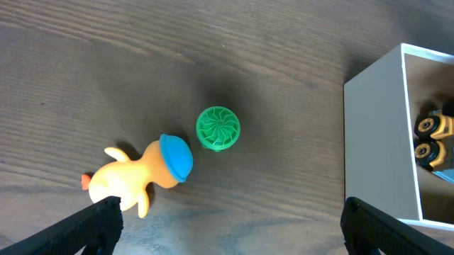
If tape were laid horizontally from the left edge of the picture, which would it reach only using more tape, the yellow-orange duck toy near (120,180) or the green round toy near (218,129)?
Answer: the green round toy
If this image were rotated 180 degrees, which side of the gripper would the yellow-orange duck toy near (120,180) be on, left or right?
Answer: right
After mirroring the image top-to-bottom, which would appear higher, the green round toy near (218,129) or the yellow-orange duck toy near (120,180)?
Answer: the yellow-orange duck toy
